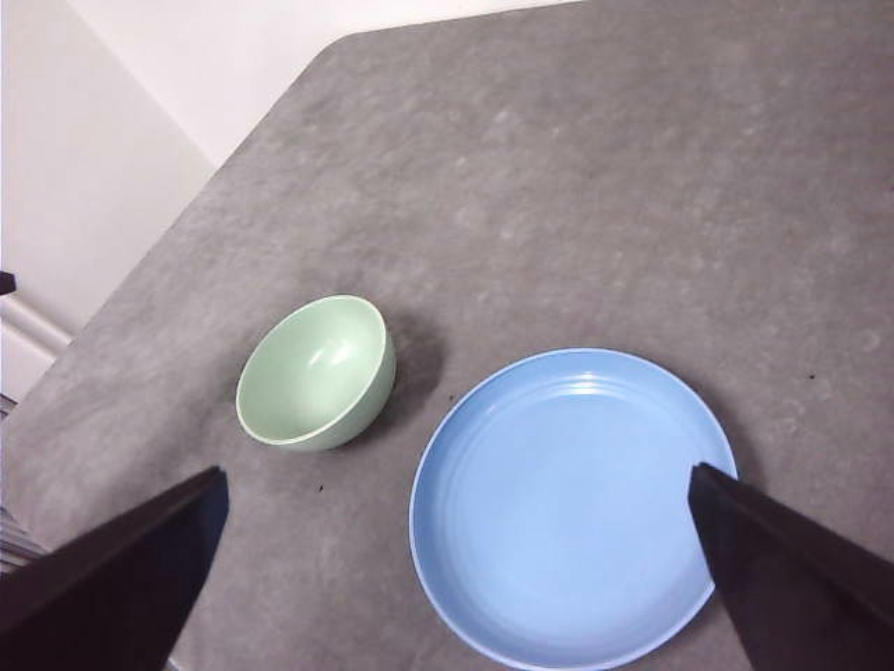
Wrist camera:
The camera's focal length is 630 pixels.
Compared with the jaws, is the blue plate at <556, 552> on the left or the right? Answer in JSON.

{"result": "right"}

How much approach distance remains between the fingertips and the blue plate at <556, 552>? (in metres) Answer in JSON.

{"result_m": 0.201}

